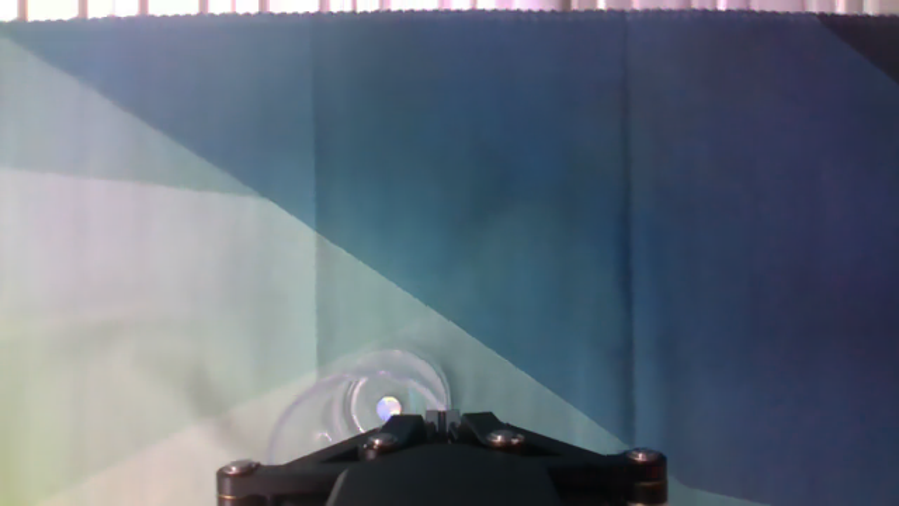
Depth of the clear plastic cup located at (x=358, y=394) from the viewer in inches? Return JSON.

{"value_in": 16.1}

